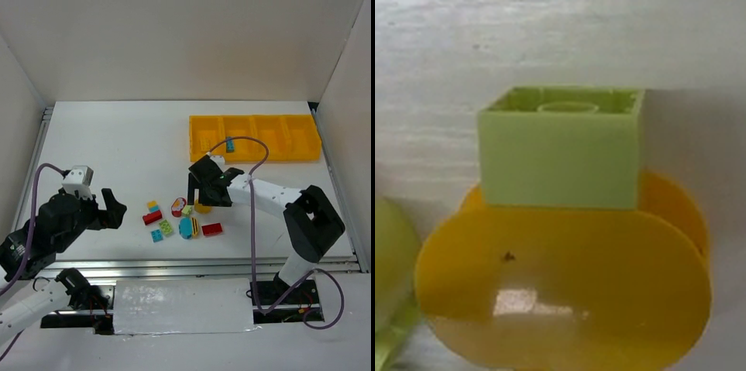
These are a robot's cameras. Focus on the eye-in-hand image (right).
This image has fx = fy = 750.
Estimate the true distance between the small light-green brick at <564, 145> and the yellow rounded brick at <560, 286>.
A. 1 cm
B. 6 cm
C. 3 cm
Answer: C.
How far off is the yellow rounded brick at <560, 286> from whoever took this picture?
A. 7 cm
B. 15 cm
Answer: B.
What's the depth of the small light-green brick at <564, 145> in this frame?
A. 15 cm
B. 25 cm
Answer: A.
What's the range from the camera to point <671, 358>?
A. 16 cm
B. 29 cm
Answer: A.
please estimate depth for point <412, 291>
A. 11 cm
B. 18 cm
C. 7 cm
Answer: B.
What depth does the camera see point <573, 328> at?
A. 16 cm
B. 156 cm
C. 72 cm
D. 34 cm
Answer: A.
